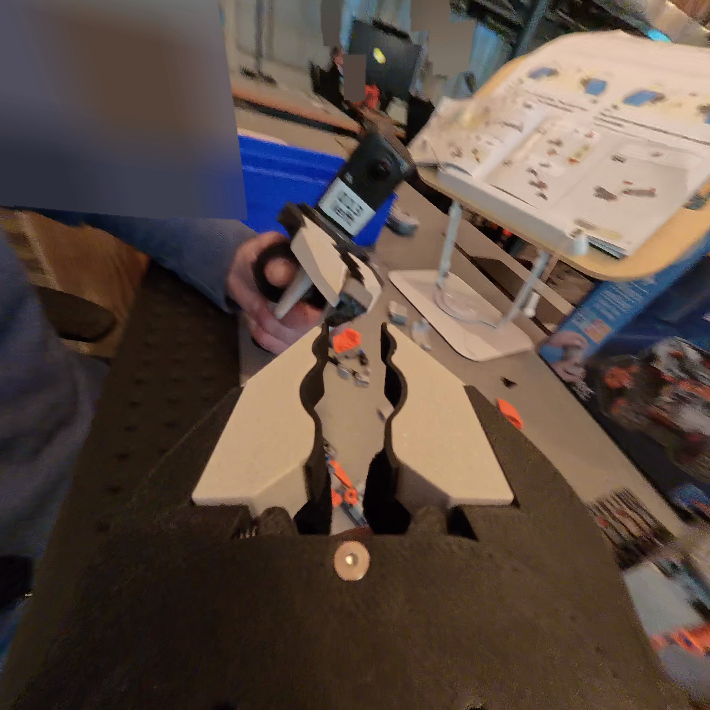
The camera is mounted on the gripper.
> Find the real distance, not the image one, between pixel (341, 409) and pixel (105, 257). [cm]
Roughly 70.7 cm in a straight line.
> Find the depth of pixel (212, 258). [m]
Approximately 0.300 m.
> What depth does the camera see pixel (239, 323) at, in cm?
Its depth is about 34.7 cm.
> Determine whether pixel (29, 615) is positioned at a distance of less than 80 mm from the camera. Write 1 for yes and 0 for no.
0
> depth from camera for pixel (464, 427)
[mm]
79 mm from the camera.
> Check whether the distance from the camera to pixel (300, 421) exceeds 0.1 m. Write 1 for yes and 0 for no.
0
